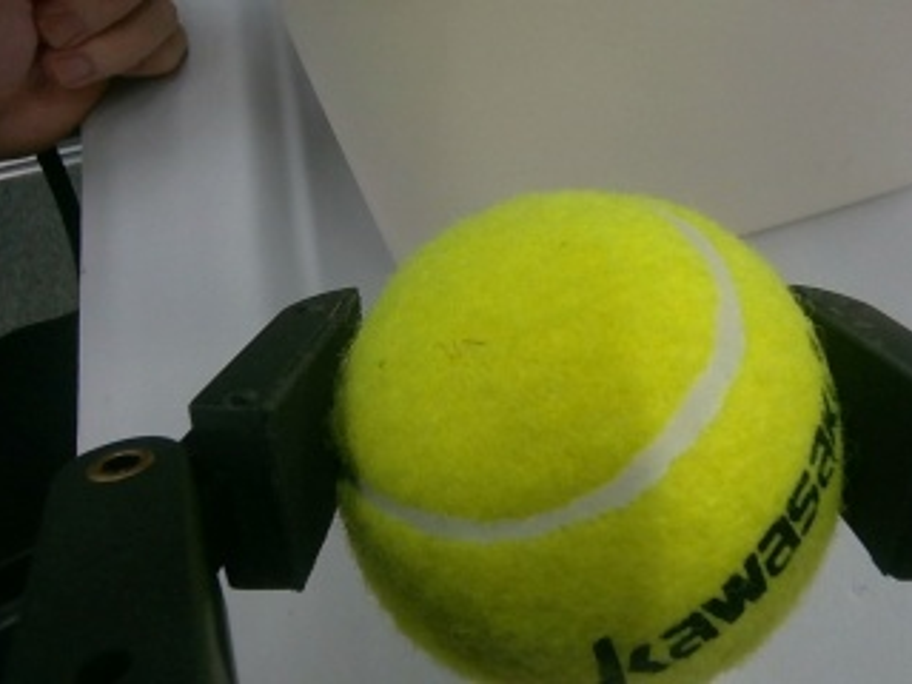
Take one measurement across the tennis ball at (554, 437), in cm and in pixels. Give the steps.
Actual span ≈ 6.4 cm
Opposite edges: (337, 437), (836, 437)
Apparent span = 836 − 337 = 499 px
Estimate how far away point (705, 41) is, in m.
0.14
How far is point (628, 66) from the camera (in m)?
0.14
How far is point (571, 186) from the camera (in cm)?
17.8
